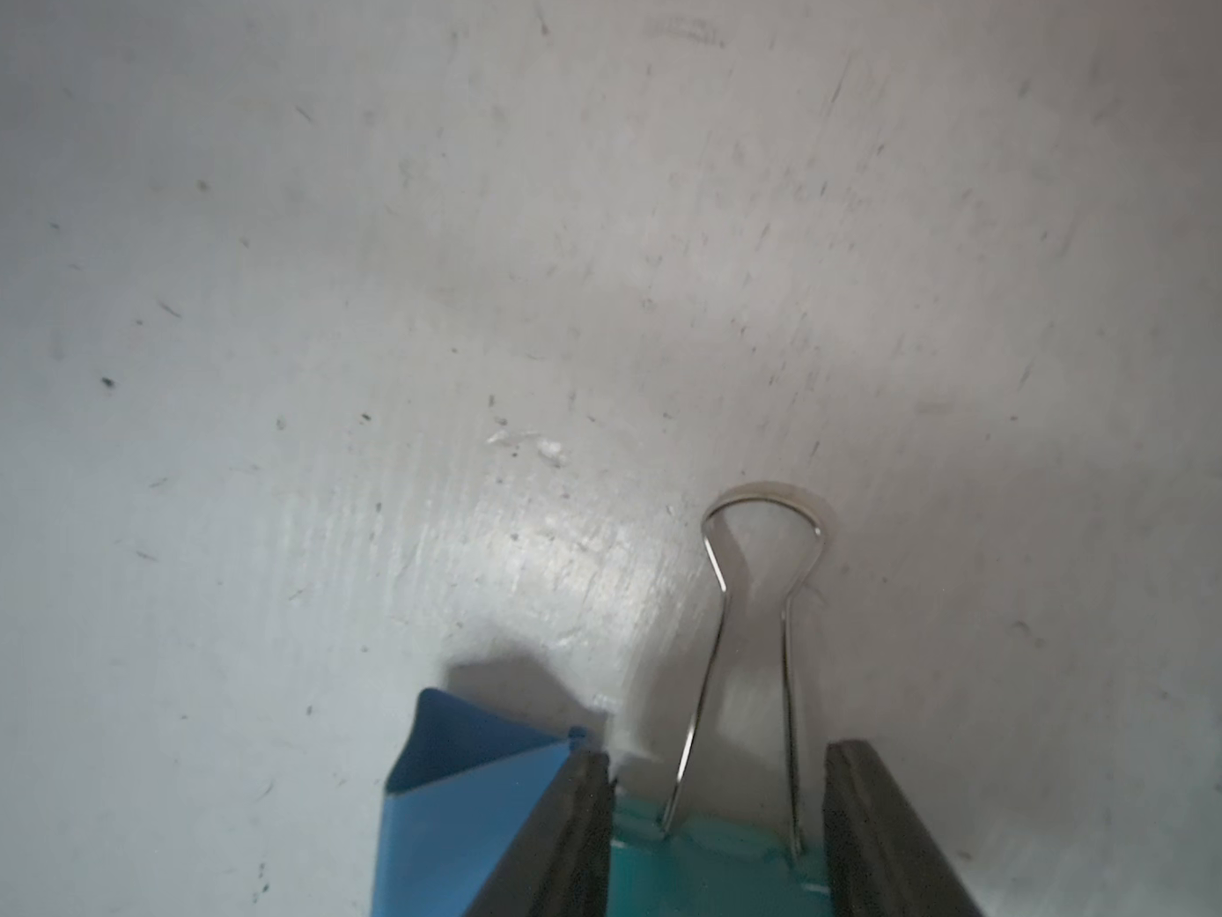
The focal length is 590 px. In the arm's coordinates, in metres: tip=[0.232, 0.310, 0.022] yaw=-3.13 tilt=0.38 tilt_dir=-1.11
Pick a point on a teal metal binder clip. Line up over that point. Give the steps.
Teal metal binder clip: pixel (715, 868)
Going straight down, the gripper lands at: (695, 730)
Gap right in the picture: about 0.005 m
Gap up in the picture: about -0.016 m
Picture right, in the arm's axes = (cos(yaw), sin(yaw)) = (cos(-3.13), sin(-3.13)) = (-1.000, -0.012)
Picture up, in the arm's axes = (-sin(yaw), cos(yaw)) = (0.012, -1.000)
Move = gap right * picture right + gap up * picture up = 0.005 * (-1.000, -0.012) + (-0.016) * (0.012, -1.000) = (-0.005, 0.016) m
New position = tip + move = (0.232, 0.310) + (-0.005, 0.016) = (0.227, 0.326) m
Distance to move = sqrt((-0.005)^2 + 0.016^2) = 0.017 m
Lined up before moving (within 0.02 m)? 0.017 < 0.02, so yes
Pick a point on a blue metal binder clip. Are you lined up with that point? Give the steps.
Blue metal binder clip: pixel (467, 770)
Going straight down, the gripper lands at: (695, 730)
Gap right in the picture: about -0.034 m
Gap up in the picture: about -0.002 m
Picture right, in the arm's axes = (cos(yaw), sin(yaw)) = (cos(-3.13), sin(-3.13)) = (-1.000, -0.012)
Picture up, in the arm's axes = (-sin(yaw), cos(yaw)) = (0.012, -1.000)
Move = gap right * picture right + gap up * picture up = -0.034 * (-1.000, -0.012) + (-0.002) * (0.012, -1.000) = (0.034, 0.002) m
New position = tip + move = (0.232, 0.310) + (0.034, 0.002) = (0.266, 0.312) m
Distance to move = sqrt(0.034^2 + 0.002^2) = 0.034 m
Lined up (within 0.02 m)? 0.034 >= 0.02, so no
